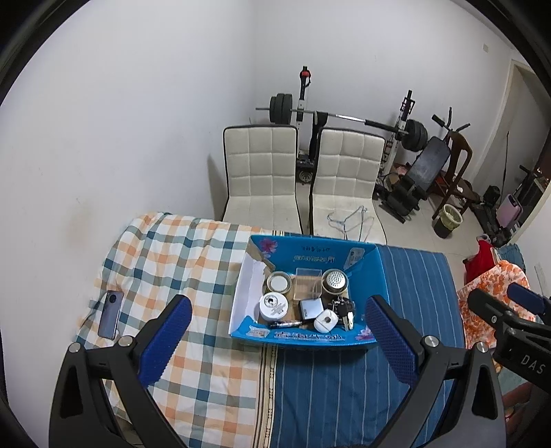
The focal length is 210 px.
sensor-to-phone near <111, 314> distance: 43.4 cm
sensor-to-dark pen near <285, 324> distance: 44.8 cm
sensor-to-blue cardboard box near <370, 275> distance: 47.0 cm
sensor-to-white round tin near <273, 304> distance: 46.1 cm
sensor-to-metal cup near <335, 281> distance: 48.0 cm
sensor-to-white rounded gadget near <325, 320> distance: 43.1 cm
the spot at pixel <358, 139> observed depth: 98.2 cm
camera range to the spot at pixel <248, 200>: 118.5 cm
